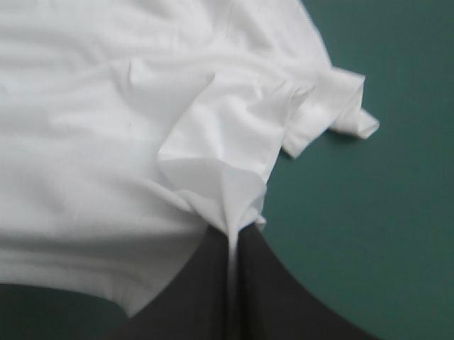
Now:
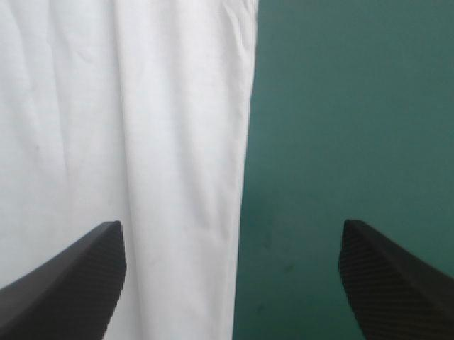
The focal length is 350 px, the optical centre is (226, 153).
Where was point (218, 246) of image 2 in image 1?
out of view
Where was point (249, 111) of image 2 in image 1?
out of view
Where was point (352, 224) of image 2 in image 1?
on the gripper
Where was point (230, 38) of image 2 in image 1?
out of view
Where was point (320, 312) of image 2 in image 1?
out of view
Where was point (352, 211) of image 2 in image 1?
out of view
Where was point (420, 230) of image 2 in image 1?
out of view
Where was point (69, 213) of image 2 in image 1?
out of view
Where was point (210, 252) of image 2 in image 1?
out of view
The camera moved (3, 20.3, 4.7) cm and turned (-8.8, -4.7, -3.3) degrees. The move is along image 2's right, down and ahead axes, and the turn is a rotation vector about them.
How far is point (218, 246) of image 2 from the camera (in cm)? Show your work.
Same point in image 1: out of view, so can't triangulate
Depth by eye ≈ 22.8 cm
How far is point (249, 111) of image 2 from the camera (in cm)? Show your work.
Same point in image 1: out of view, so can't triangulate
Depth by eye ≈ 24.7 cm
